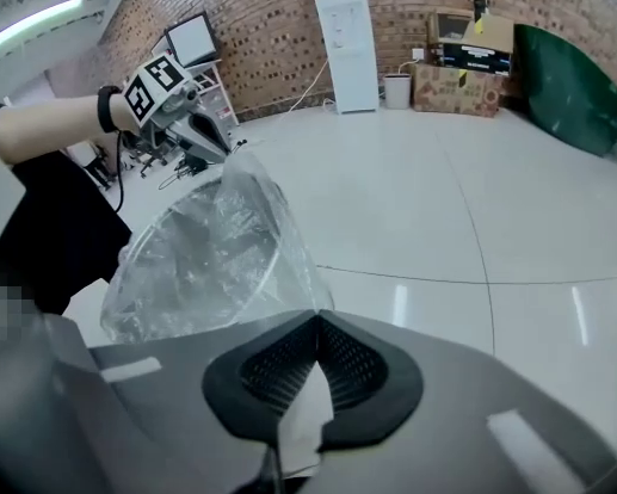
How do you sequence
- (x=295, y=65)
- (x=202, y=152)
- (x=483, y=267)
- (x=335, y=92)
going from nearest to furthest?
(x=202, y=152)
(x=483, y=267)
(x=335, y=92)
(x=295, y=65)

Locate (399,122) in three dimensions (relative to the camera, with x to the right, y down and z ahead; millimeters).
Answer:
(544, -738, 845)

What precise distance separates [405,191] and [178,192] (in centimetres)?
128.3

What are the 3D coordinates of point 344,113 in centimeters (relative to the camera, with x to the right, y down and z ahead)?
(26.0, -98.3, 110.2)

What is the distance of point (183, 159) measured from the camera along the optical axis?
120.0 centimetres

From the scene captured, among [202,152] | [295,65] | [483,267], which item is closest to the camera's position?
[202,152]

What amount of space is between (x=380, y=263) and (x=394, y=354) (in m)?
0.394

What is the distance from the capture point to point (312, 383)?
0.323m

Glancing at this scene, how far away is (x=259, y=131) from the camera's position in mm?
1303

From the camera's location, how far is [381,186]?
573mm

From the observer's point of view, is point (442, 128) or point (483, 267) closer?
point (483, 267)

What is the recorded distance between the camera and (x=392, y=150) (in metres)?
0.682

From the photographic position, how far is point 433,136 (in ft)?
2.236

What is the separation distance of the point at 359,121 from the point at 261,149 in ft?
2.181

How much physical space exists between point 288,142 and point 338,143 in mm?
343

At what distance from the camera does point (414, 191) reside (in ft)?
1.716

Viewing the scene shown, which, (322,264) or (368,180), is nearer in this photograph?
(322,264)

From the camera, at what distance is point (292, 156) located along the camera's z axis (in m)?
0.859

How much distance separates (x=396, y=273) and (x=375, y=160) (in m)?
0.508

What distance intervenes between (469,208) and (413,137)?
1.690 ft

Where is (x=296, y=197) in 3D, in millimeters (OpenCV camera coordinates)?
(-46, -185, 656)

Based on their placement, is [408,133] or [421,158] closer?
[421,158]

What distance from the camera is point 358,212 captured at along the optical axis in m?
0.535
